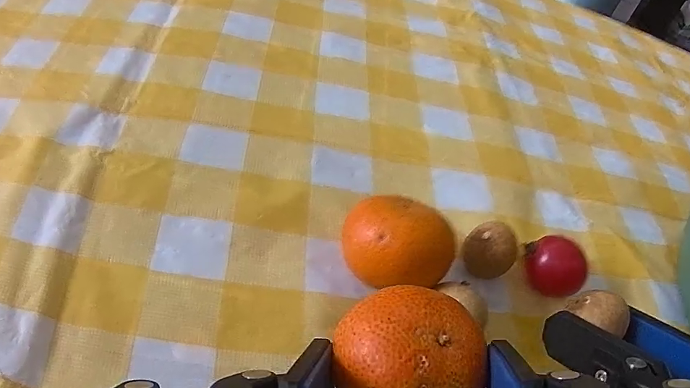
Where along the depth axis is the small brown fruit located at [491, 245], counting from the camera, in millimeters? Just the number.
Answer:
237
How wide do my fingers need to spread to hold the small brown fruit located at [491, 245], in millimeters? Just the number.
Answer:
27
